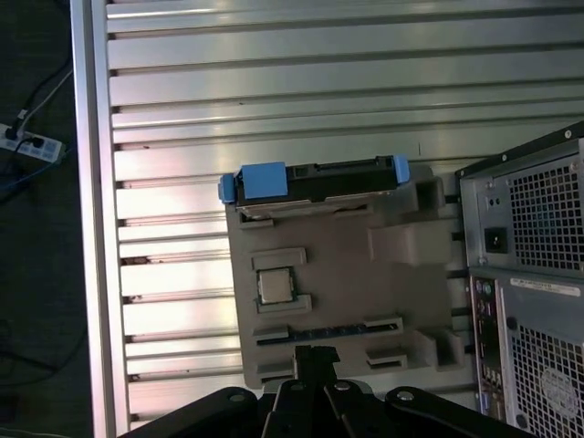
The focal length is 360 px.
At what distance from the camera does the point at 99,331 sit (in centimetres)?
36.6

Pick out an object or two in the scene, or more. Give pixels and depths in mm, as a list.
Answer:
- slatted metal table [275,91]: 382 mm
- small square silver chip [275,286]: 357 mm

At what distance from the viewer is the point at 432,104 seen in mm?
386

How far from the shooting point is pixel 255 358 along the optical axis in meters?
0.362

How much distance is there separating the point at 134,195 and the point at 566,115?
47.0 cm

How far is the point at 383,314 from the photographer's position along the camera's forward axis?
0.367 metres

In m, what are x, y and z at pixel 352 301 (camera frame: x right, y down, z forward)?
(0.063, 0.078, 0.367)

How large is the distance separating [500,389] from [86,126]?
48.1cm

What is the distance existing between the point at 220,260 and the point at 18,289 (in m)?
1.158

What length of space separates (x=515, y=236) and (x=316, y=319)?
0.198 metres

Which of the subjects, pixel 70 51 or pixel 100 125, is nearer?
pixel 100 125

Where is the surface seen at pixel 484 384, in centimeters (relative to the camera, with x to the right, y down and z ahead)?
(19.2, 15.9, 35.5)

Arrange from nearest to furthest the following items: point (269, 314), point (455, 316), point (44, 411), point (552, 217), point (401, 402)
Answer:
1. point (401, 402)
2. point (552, 217)
3. point (269, 314)
4. point (455, 316)
5. point (44, 411)

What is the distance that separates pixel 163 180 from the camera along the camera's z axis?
1.242 ft

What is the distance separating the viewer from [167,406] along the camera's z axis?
36.7 cm

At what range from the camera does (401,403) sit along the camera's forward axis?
105mm

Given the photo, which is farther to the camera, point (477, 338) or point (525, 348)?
point (477, 338)

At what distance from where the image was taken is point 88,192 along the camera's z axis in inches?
14.63
